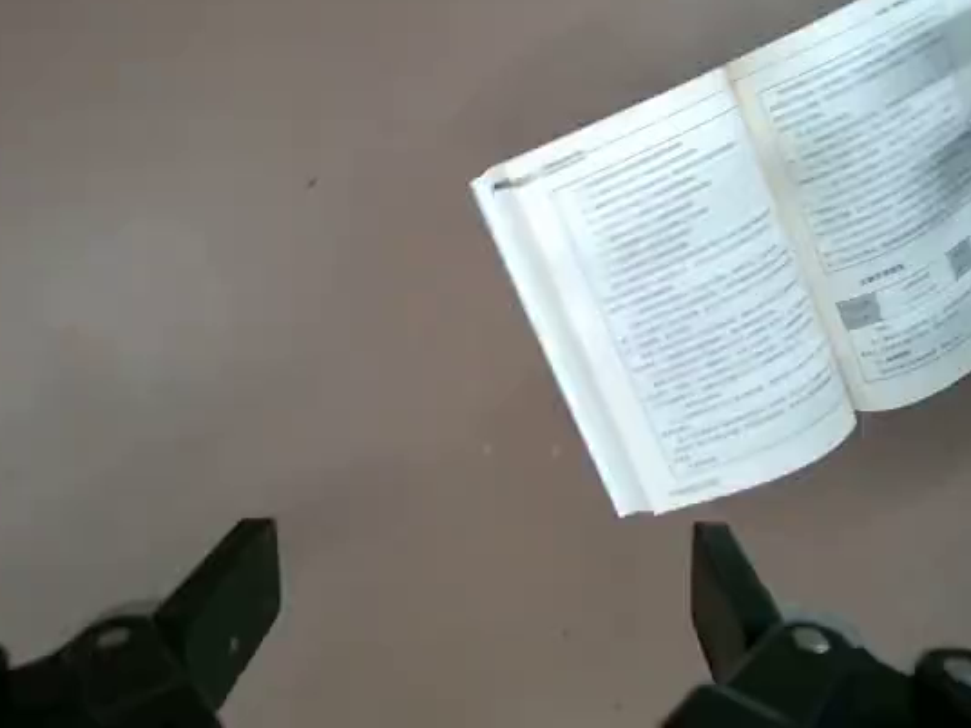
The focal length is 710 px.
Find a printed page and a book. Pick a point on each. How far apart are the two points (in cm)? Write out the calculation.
Printed page: at (928, 234), depth ≈ 42.4 cm
Book: at (787, 247), depth ≈ 41.9 cm
Difference in the image plane ≈ 8.9 cm
Depth difference = 42.4 − 41.9 = 0.5 cm
Straight-line distance = √(difference in the image plane² + depth difference²) = √(8.9² + 0.5²) = 8.9 cm
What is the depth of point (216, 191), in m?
0.405
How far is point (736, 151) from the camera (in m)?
0.397
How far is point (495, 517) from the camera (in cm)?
45.6
